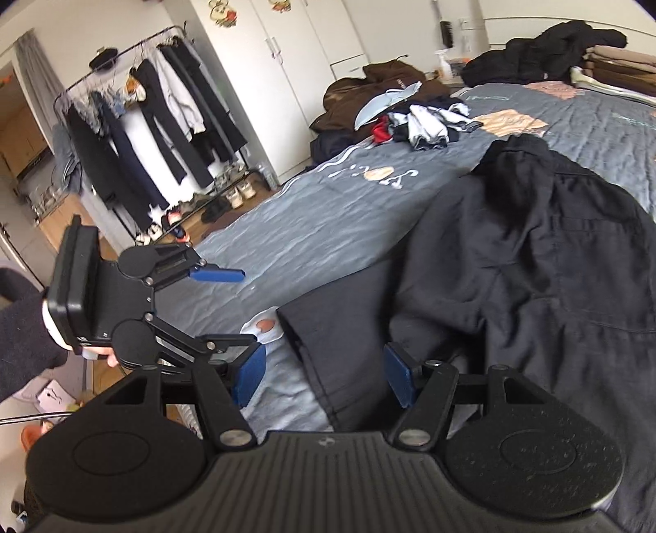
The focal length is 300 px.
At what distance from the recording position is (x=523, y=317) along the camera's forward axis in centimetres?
23.0

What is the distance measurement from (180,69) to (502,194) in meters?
1.801

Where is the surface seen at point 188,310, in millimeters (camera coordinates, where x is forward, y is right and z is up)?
(490, -234, -56)

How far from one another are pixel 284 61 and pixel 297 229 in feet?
5.676

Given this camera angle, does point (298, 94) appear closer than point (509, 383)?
No

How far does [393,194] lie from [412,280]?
25.1 centimetres

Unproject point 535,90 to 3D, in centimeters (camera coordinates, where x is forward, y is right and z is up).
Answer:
(74.9, 75.8, 67.1)

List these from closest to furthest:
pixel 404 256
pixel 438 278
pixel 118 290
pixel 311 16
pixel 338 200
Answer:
pixel 118 290 < pixel 438 278 < pixel 404 256 < pixel 338 200 < pixel 311 16

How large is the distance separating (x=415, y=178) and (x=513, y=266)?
1.044 feet

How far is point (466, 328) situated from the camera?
245mm

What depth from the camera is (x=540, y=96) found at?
695mm

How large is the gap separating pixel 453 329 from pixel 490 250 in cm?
9.3

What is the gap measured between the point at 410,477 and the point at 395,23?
2369mm

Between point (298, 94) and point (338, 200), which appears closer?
point (338, 200)

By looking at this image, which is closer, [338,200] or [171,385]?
[171,385]

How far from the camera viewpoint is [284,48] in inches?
62.56

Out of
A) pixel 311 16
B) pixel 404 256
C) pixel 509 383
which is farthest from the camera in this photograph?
pixel 311 16

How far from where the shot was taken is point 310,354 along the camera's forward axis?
11.84 inches

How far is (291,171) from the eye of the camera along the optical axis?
199.9 centimetres

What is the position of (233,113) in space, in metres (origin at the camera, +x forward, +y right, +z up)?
(1.706, -0.583, 1.053)

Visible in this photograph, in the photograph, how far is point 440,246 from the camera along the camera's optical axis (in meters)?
0.317

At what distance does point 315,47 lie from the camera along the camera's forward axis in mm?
1694

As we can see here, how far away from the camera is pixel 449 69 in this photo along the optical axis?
4.321 feet
